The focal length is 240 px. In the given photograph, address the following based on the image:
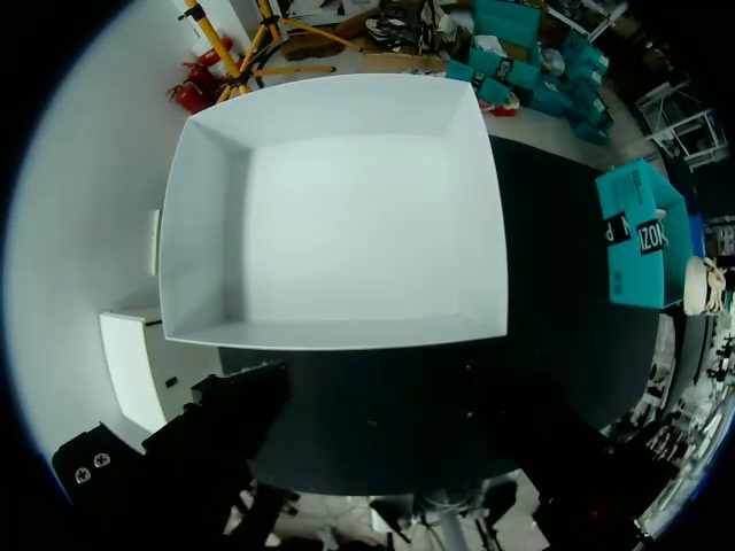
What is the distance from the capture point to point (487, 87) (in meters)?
0.863

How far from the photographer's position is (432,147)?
0.340 meters

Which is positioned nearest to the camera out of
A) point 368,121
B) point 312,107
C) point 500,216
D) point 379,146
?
point 500,216

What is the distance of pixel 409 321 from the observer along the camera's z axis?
321mm

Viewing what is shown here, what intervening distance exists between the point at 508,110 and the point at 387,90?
1411mm

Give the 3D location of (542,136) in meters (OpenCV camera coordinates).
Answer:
(1.125, -0.978, 1.106)

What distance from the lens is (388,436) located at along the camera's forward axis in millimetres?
349

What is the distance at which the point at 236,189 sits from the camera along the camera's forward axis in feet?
1.120

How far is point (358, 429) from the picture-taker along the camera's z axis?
348mm

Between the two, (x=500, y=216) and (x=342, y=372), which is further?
(x=342, y=372)

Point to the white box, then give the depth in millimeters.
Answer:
[334, 207], 342 millimeters

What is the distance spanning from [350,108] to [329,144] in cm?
8.5

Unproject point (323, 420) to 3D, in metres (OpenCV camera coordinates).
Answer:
(-0.084, 0.228, 0.348)

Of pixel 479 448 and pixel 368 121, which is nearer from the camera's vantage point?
pixel 368 121

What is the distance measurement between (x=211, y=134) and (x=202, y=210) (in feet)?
0.408

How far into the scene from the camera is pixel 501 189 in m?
0.345

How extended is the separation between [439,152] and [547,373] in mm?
441

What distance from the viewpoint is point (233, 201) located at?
0.342m
